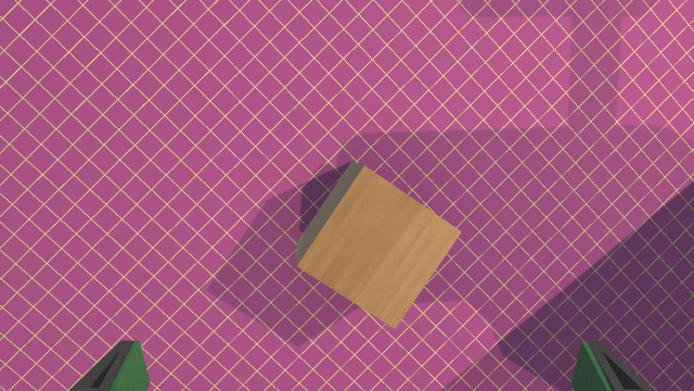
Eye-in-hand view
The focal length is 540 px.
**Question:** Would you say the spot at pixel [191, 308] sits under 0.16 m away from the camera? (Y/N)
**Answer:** N

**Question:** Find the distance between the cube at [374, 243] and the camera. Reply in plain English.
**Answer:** 0.206 m.

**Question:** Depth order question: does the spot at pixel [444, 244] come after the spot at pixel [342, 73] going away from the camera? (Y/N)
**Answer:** N

